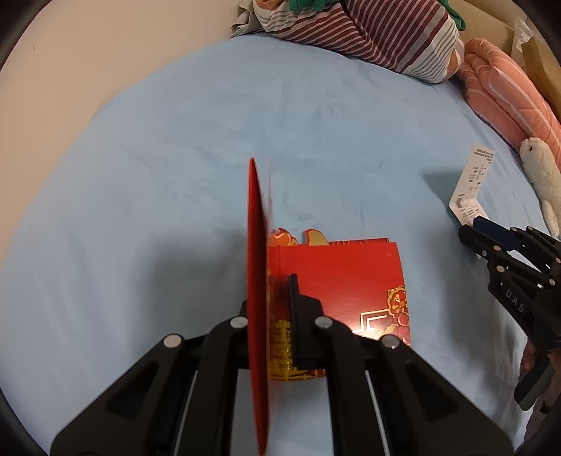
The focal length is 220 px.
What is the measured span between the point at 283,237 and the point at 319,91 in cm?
21.4

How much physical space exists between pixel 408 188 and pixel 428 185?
0.098 ft

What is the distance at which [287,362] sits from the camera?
9.8 cm

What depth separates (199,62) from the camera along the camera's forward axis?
295 mm

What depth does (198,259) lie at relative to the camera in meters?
0.14

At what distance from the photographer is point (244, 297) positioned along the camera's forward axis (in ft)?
0.43

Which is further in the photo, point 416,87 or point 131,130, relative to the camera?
point 416,87

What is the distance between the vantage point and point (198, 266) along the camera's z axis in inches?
5.40

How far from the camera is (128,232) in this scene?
0.15 metres

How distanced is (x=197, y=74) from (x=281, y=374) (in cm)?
39.8

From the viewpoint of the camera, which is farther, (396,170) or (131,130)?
(131,130)

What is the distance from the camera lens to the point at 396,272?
12.5 cm

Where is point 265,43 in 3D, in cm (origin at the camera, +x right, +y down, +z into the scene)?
(-3.6, -40.7, 34.4)

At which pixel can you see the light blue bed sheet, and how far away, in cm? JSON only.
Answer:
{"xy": [175, 175], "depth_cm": 17.1}

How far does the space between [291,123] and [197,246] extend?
153 millimetres

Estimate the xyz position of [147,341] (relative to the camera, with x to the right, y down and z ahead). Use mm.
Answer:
(-93, 78, 111)

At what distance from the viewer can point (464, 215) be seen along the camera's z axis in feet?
0.50

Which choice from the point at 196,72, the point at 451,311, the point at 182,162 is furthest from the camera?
the point at 196,72
